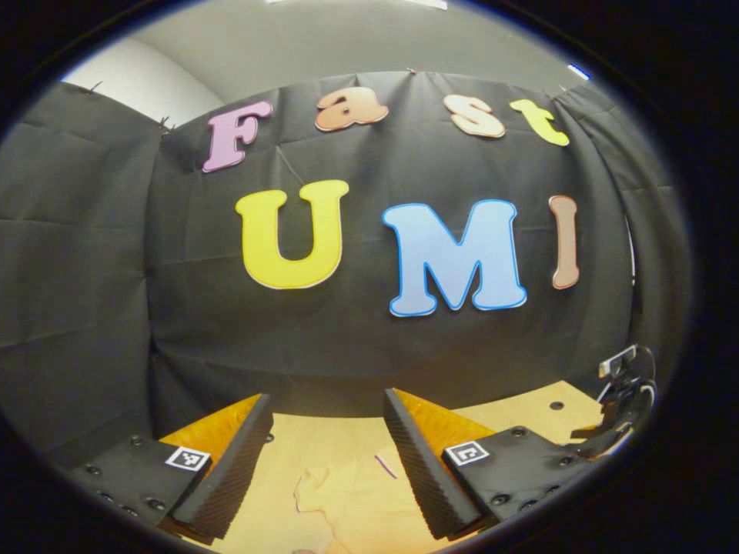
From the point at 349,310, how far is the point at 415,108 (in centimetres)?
90.5

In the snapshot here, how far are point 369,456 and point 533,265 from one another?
0.789m

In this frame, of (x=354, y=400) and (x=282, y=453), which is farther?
(x=354, y=400)

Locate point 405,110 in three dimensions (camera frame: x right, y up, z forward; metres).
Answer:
(0.172, 0.732, 0.736)

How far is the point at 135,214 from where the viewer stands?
654mm

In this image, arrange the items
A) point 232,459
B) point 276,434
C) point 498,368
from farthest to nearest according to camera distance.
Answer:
point 498,368, point 276,434, point 232,459

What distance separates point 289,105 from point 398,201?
717 mm

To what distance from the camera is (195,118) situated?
2.602 ft

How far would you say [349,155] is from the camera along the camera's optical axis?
742mm

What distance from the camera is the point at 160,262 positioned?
700 millimetres

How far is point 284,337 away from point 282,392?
21.3 cm

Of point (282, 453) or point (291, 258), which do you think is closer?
point (282, 453)

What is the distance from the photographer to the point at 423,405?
0.123m

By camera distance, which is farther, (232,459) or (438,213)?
(438,213)

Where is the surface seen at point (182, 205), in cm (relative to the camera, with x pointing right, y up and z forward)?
(-73.6, 34.2, 73.9)

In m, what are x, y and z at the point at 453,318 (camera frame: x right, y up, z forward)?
(0.243, -0.132, 0.661)

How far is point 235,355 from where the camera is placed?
67.1cm

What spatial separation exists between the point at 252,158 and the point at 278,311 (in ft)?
2.201

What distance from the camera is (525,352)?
656 mm

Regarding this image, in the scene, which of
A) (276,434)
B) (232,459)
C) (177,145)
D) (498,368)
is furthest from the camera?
(177,145)

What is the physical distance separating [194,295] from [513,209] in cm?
112.5

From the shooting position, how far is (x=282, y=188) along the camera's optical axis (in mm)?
740

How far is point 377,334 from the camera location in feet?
2.205
